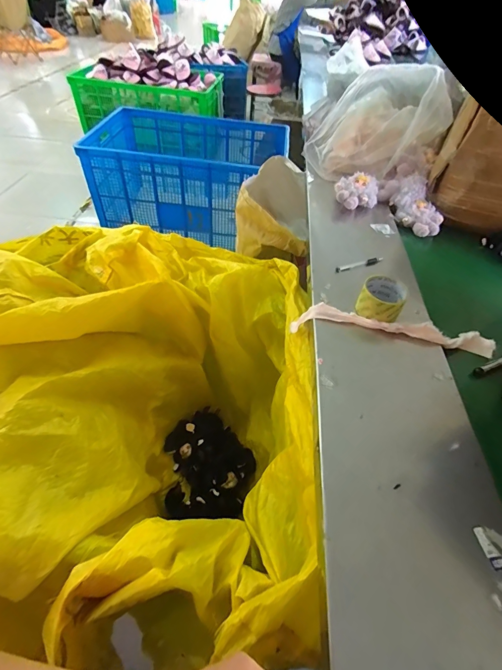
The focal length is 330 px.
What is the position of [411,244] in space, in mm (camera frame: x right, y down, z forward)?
(457, -258, 946)

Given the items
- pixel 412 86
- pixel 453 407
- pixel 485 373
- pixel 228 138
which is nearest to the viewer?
pixel 453 407

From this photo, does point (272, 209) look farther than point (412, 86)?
Yes

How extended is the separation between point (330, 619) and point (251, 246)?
96.5cm

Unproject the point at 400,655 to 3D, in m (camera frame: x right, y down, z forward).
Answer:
(0.154, 0.332, 0.344)

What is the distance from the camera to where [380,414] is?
519mm

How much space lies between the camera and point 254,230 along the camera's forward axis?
108.8 cm

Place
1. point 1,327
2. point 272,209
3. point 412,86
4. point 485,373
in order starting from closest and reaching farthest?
point 485,373
point 1,327
point 412,86
point 272,209

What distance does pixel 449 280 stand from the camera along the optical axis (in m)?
1.049

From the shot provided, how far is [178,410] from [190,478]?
18.0 cm

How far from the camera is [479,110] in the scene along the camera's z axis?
76.7 cm

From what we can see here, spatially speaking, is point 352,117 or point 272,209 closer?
point 352,117

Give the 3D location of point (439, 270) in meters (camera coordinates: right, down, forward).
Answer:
(0.597, -0.205, 1.051)

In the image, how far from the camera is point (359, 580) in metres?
0.380

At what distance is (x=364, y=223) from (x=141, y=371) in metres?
0.718

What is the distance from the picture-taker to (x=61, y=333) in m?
0.762

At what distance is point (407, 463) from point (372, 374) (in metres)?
0.157

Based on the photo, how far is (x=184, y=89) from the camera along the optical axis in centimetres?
236.4

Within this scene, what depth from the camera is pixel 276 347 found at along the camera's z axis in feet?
2.961

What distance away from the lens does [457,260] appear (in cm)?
101.0

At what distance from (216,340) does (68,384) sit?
0.357 meters

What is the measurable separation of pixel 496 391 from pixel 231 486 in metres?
0.612
